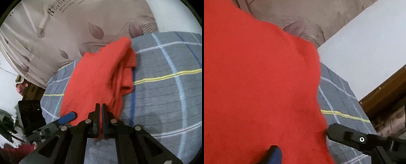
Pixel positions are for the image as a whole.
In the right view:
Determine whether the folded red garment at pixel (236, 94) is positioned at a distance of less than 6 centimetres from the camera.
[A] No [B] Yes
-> A
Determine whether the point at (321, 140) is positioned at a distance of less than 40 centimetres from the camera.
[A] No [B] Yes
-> B
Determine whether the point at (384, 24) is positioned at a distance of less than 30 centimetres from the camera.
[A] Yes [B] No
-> B
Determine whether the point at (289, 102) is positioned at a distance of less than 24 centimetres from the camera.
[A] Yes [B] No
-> A
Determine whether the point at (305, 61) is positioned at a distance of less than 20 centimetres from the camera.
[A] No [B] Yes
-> A
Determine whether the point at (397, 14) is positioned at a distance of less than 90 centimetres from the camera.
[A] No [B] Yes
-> B
